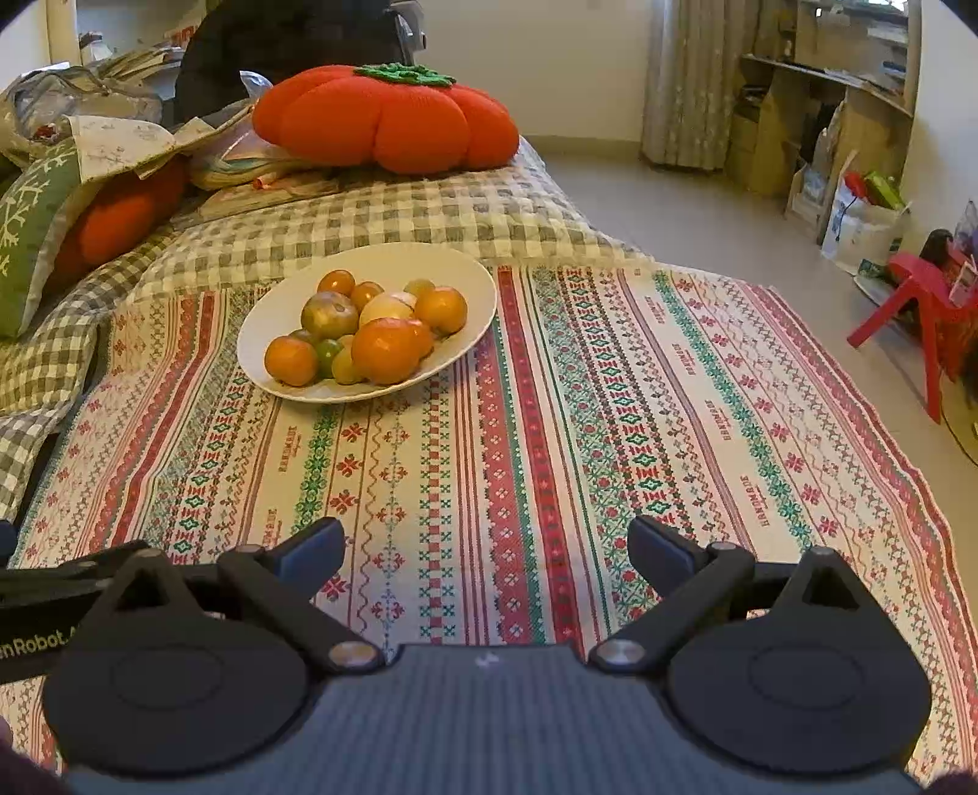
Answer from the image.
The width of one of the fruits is 39 mm.
